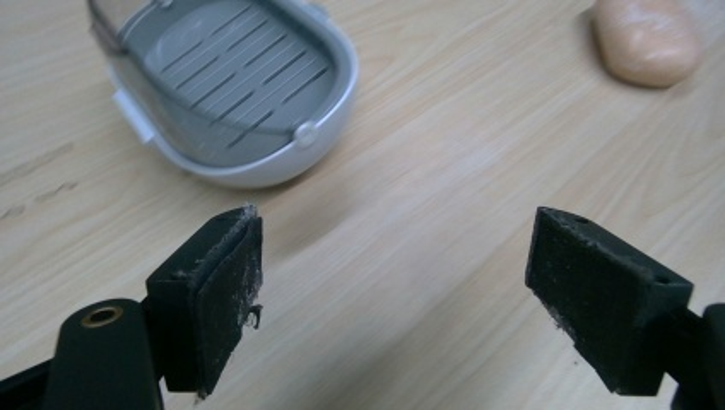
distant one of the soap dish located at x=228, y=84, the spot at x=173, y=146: the soap dish located at x=228, y=84
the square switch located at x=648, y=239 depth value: square switch not visible
